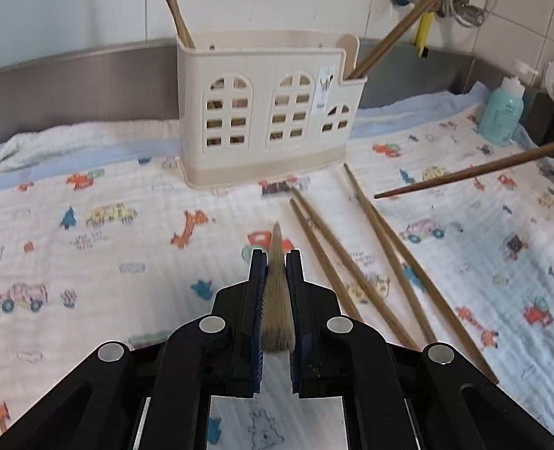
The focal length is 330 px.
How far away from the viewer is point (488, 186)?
1.278ft

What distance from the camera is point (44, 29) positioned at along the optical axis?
0.843ft

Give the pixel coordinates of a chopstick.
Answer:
[276, 295]

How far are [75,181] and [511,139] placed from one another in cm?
71.6

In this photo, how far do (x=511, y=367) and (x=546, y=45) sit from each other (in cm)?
58.5

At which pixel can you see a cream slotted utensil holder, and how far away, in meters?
(268, 109), 0.286 meters

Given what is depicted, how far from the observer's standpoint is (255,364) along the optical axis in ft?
0.236

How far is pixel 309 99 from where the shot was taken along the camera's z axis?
29.5 centimetres

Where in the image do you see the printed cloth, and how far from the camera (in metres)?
(33, 236), 0.245 metres

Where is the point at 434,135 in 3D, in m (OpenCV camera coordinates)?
(0.252, -0.136, 0.469)

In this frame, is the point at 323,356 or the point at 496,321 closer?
the point at 323,356

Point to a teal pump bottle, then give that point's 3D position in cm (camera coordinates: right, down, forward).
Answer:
[500,113], at (39.8, -18.0, 45.9)

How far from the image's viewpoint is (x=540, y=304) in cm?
25.2

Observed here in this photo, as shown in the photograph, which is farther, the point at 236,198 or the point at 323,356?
the point at 236,198

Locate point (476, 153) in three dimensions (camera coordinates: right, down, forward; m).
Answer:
(0.316, -0.102, 0.443)

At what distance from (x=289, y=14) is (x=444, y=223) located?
0.333 m

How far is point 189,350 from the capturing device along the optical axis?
0.220 ft

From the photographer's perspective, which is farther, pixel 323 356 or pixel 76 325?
pixel 76 325

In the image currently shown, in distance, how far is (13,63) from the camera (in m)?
0.263

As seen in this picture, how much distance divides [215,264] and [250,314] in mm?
183

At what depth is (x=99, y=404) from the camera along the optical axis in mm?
50
